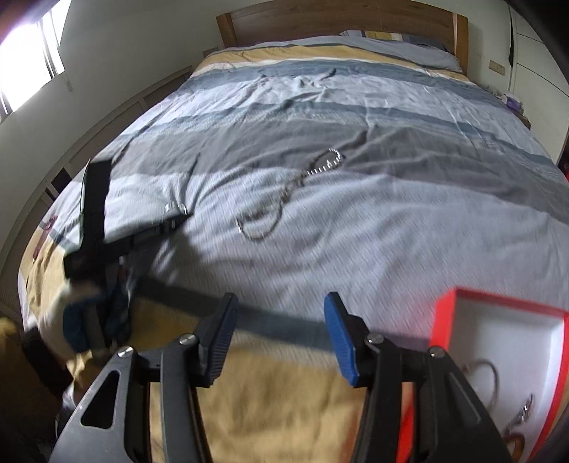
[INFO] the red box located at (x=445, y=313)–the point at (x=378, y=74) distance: 31.9 inches
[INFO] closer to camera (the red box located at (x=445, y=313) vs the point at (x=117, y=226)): the red box located at (x=445, y=313)
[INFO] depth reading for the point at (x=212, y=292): 7.5 inches
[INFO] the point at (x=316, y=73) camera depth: 24.0 inches
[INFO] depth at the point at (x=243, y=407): 5.0 inches
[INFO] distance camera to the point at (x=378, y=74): 21.8 inches
